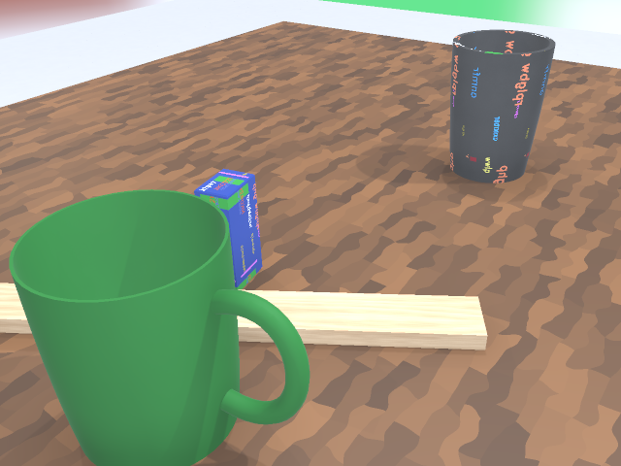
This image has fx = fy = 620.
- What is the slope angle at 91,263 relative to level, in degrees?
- 89 deg.
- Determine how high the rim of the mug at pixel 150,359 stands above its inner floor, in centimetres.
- 9.5 cm.
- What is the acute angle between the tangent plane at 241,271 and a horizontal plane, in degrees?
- 90 deg.
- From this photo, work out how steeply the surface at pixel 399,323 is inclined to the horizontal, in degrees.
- 0 deg.
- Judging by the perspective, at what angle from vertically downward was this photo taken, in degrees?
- 59 deg.
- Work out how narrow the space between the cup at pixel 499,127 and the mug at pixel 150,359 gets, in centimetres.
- 27.1 cm.
